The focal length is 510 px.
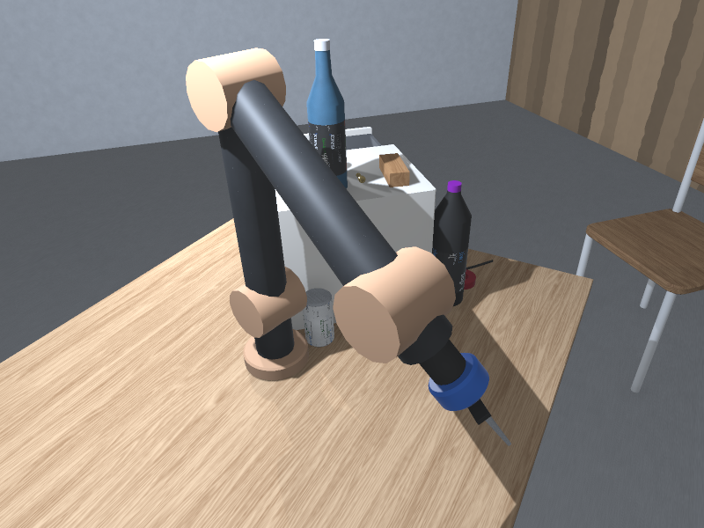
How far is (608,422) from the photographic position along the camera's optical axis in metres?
1.697

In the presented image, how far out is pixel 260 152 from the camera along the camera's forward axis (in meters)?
0.733

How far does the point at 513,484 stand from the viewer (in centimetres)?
85.5

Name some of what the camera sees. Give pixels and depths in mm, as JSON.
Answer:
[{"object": "bottle", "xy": [452, 236], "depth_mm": 1154}, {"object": "can", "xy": [319, 318], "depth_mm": 1105}, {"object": "block", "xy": [394, 170], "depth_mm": 1115}]

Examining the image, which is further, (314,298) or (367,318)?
(314,298)

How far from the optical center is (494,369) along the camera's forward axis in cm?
108.0

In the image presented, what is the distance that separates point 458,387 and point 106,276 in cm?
232.1

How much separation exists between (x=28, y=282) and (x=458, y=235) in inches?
90.09

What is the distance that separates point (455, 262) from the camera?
1193 millimetres

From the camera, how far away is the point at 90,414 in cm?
101.0

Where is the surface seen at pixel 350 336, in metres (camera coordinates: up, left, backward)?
(-0.092, 0.002, -0.646)

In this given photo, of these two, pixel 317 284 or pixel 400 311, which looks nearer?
pixel 400 311

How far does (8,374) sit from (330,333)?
0.704 meters

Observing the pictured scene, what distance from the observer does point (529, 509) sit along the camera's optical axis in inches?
57.16

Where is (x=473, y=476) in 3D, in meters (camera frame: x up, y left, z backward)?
(-0.361, -0.206, -0.870)

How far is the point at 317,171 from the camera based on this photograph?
0.696m

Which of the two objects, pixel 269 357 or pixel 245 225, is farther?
pixel 269 357

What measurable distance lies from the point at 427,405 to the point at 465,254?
37.4 centimetres
